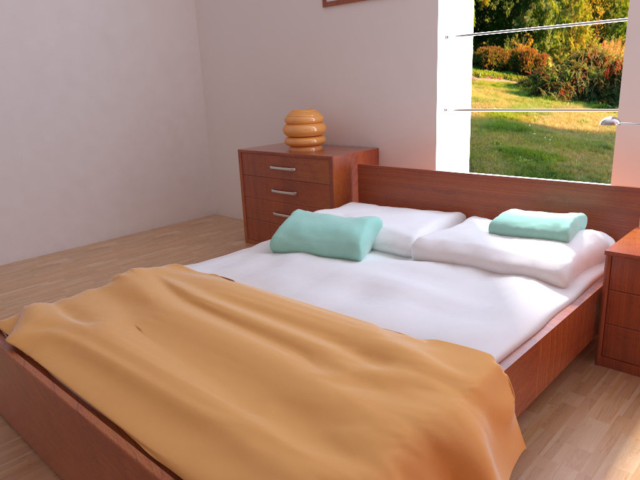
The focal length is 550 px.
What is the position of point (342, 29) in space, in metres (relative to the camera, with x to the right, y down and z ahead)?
(0.13, -1.24, 3.27)

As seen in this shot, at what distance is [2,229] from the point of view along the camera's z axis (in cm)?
342

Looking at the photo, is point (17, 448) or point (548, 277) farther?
point (548, 277)

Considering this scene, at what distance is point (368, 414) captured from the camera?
1.14 m

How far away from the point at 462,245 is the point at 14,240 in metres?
2.81

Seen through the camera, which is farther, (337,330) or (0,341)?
(0,341)

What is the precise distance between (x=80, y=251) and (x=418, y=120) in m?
2.34

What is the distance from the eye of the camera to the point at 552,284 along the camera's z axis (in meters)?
1.88

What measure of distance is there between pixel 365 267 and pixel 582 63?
3.23 m

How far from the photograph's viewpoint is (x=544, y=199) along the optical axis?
2.42 m

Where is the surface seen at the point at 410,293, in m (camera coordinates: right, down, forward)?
(0.31, 0.18, 1.86)

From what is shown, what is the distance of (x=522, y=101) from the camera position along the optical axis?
462cm

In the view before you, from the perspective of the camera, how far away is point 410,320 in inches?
65.3

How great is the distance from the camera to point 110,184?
388 cm

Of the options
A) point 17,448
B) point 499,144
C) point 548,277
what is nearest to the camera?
point 17,448

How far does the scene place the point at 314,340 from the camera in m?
1.48

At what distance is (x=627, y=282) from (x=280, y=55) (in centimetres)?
261

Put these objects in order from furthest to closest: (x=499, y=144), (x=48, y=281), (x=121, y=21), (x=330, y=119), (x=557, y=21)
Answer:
1. (x=499, y=144)
2. (x=557, y=21)
3. (x=121, y=21)
4. (x=330, y=119)
5. (x=48, y=281)

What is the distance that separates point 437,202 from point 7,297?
2279 mm

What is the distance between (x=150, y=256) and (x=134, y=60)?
142 cm

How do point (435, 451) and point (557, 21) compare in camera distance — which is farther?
point (557, 21)

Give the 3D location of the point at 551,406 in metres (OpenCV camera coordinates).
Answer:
(0.73, 0.52, 1.74)

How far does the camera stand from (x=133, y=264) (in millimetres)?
3342
